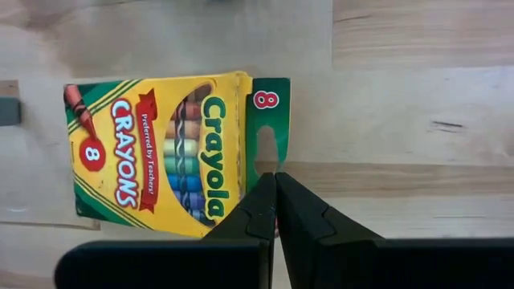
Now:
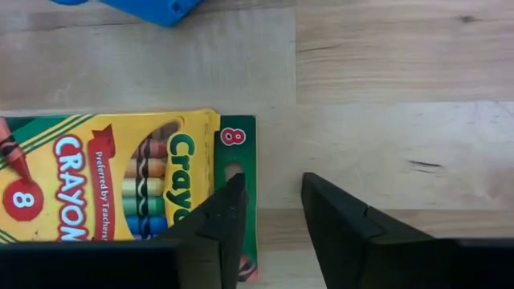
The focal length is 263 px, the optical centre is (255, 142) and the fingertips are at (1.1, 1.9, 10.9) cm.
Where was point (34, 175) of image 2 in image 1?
[98, 133]
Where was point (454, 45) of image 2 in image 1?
[480, 13]
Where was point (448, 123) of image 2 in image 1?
[473, 87]
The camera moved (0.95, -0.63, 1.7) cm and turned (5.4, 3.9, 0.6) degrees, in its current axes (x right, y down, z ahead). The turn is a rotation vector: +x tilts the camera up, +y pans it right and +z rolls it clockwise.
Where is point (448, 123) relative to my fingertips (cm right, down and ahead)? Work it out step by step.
In image 1: (473, 87)
Lens distortion: small, but the point shifts too little to triangulate reliably
Depth ≈ 10.4 cm
Right of the camera = (x − centre x) × depth / focal length = (448 − 255) × 10.4 / 263 = 7.6 cm
Down from the camera = (y − centre y) × depth / focal length = (123 − 142) × 10.4 / 263 = -0.8 cm
From the fingertips = (right, down, depth) − fingertips = (7.6, -0.8, 10.4) − (1.1, 1.9, 10.9) = (6.5, -2.7, -0.5) cm
Would closing now pinch that exact spot? no
